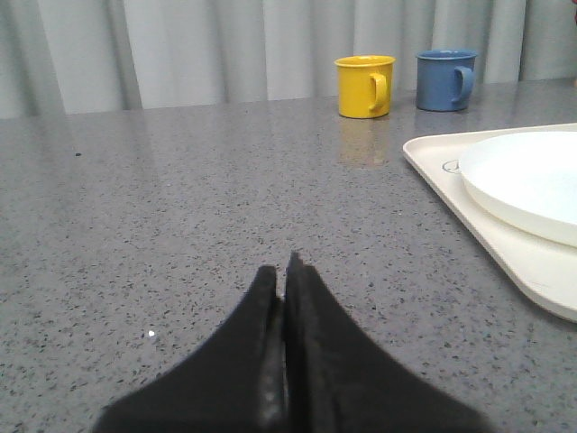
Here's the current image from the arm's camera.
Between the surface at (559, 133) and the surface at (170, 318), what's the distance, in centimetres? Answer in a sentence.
The segment joining the surface at (559, 133) and the surface at (170, 318) has a length of 36.7 centimetres.
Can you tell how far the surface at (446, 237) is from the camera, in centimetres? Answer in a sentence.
The range from the camera to the surface at (446, 237) is 28.8 centimetres.
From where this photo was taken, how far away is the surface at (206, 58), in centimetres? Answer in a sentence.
Seen from the camera, the surface at (206, 58) lies at a depth of 66.0 centimetres.
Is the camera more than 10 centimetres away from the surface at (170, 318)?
yes
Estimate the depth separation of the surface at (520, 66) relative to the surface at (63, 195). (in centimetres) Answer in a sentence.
Measured from the camera, the surface at (520, 66) sits behind the surface at (63, 195) by 31.9 centimetres.
